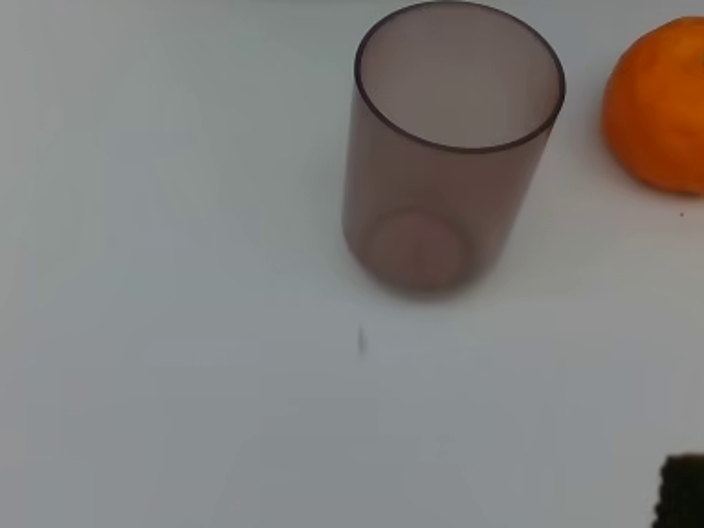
**Camera distance of point column 105, row 272?**
Along the camera's viewing axis, point column 105, row 272 is 43.2 cm out.

**I'd like the distance from the camera to point column 675, row 275.**
From the viewpoint of this photo, point column 675, row 275 is 44.9 cm away.

**What distance is point column 387, row 343 from the camera at?**
From where the picture was taken, point column 387, row 343 is about 42.4 cm away.

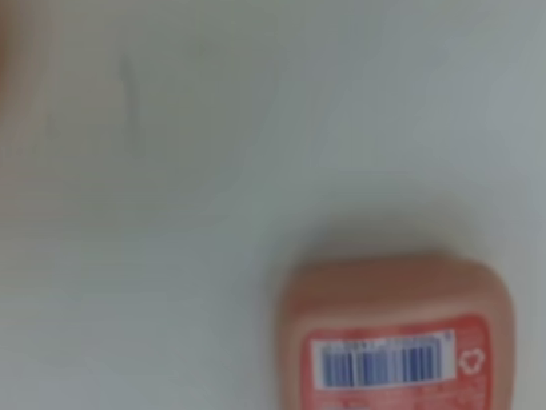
**Camera distance of point column 522, row 297?**
Along the camera's viewing axis, point column 522, row 297 is 21.5 cm out.

**I'd like the distance from the camera to point column 128, row 226.**
From the viewpoint of this photo, point column 128, row 226 is 20.8 cm away.

**What distance is point column 212, row 64 from the camera at?**
From where the picture was taken, point column 212, row 64 is about 20.1 cm away.

